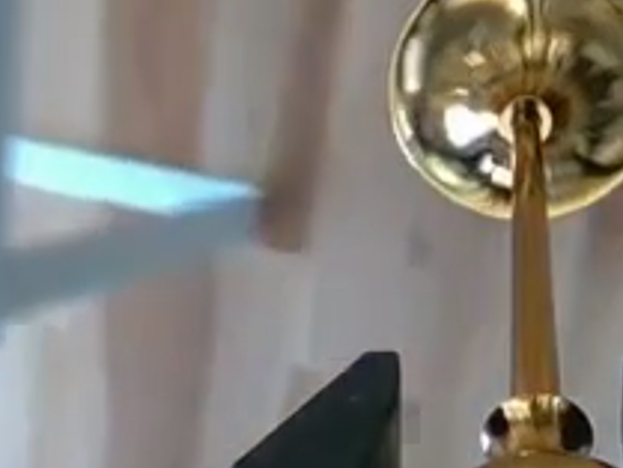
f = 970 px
> What is the distance between the camera and the tall gold holder at 526,108?
about 22.5 cm
> Give me the direct distance from the surface at 555,16 to the tall gold holder at 526,108.
about 2.2 cm
> How far is the surface at 418,254 from where the picture was taken?
about 31.6 cm
